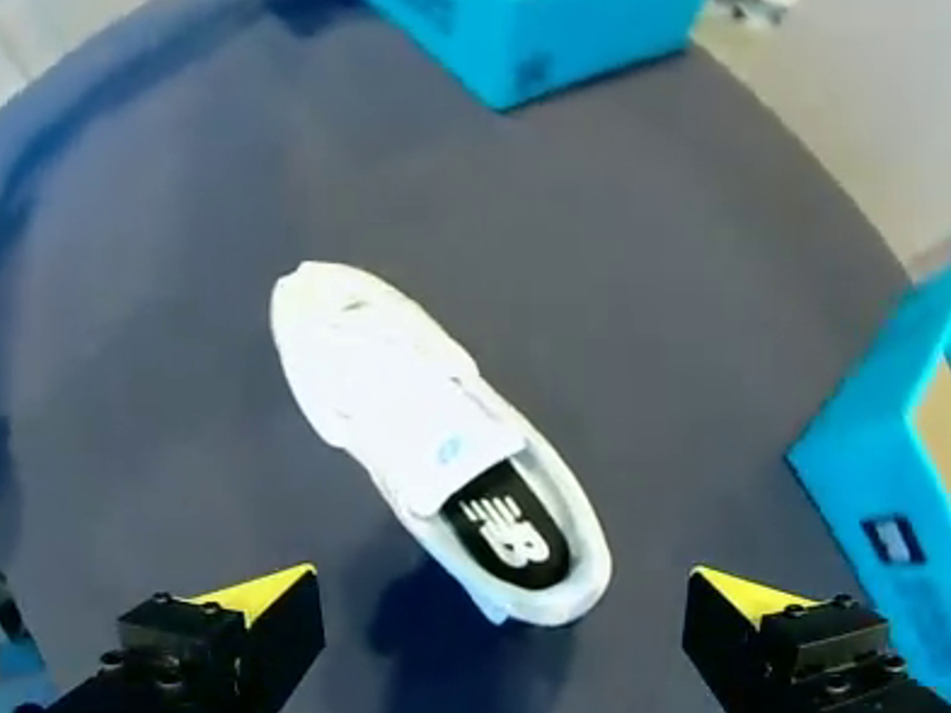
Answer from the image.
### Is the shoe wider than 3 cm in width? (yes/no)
Yes.

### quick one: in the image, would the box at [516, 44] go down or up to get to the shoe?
down

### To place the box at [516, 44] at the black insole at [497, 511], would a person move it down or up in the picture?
down

